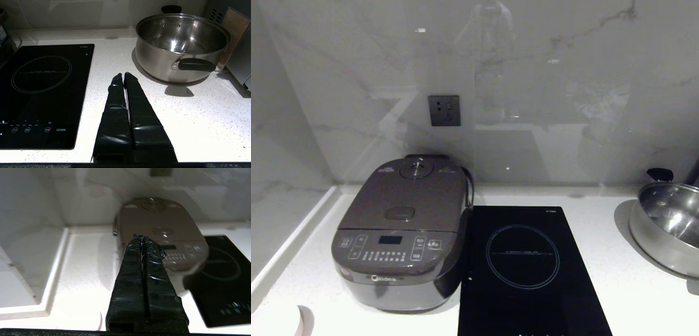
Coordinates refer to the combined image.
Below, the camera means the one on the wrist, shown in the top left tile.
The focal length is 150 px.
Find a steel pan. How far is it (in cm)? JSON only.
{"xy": [182, 44], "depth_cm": 43.9}
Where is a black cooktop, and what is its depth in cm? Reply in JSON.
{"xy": [31, 93], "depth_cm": 38.1}
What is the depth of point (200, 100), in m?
0.34
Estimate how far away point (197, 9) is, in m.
0.53
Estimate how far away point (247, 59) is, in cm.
33.1
